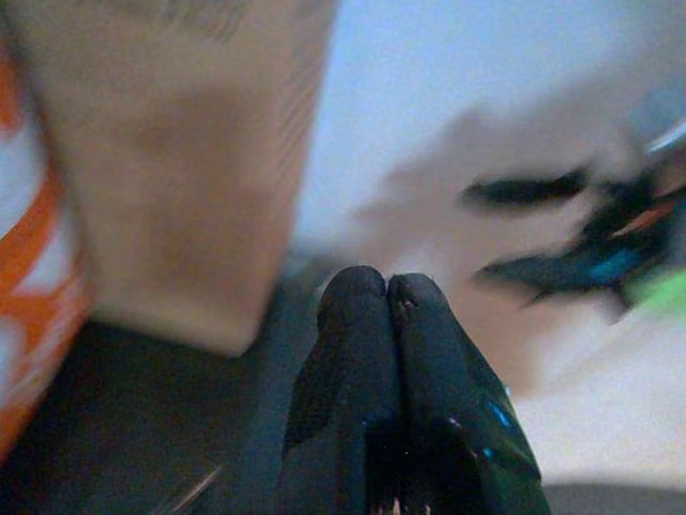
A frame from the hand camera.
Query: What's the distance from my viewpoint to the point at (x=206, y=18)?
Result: 8.7 inches
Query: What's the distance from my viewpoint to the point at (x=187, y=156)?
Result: 11.0 inches
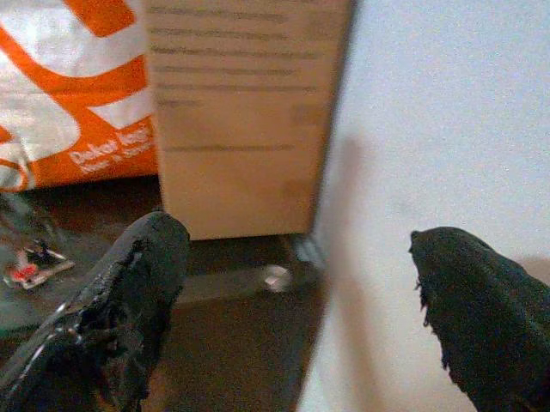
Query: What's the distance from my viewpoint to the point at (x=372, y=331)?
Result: 13.5 inches
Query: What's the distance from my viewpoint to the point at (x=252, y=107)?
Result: 13.6 inches
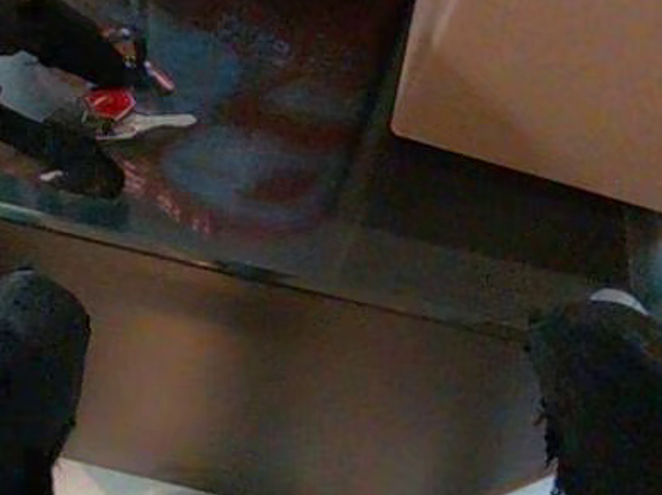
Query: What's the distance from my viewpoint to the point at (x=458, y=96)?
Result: 13.1 inches
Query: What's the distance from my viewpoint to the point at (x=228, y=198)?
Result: 12.3 inches
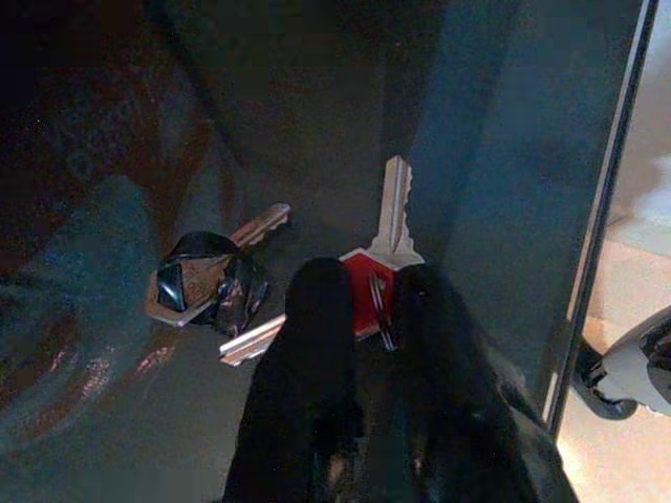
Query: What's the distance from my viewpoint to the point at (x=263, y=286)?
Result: 4.3 inches
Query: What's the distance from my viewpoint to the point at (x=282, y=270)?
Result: 5.3 inches
